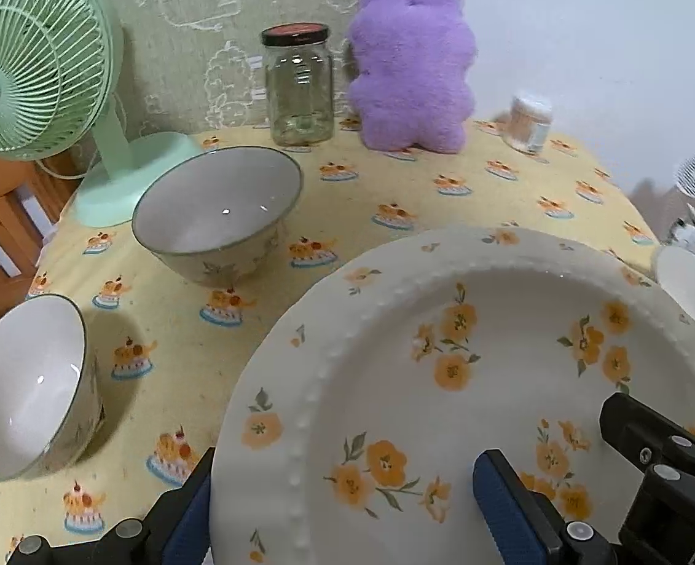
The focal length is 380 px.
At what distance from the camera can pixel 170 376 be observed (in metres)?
0.235

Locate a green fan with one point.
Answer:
(30, 69)

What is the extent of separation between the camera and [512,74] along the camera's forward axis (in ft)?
1.439

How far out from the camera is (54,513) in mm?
163

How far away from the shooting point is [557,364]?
0.132 meters

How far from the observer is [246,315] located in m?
0.267

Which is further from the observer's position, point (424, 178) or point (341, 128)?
point (341, 128)

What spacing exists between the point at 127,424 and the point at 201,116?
408mm

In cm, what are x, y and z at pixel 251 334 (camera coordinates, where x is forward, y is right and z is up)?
(25.6, -6.7, -3.5)

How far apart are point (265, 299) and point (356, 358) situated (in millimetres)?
173

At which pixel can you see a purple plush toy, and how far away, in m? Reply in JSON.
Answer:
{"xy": [411, 63], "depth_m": 0.342}

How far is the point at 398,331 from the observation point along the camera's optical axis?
0.127 m

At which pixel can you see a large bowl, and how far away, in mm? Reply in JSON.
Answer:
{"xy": [220, 213], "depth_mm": 296}

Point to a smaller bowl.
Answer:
[27, 389]

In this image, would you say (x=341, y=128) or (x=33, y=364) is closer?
(x=33, y=364)

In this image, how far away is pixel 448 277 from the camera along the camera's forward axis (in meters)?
0.132

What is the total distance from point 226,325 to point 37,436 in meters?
0.179

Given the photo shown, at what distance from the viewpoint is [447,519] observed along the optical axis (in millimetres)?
102

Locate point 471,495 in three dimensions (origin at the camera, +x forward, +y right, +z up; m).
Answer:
(0.107, 0.042, -0.070)

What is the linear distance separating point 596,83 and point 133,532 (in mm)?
681

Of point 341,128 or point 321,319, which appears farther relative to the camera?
point 341,128

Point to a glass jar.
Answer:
(298,87)
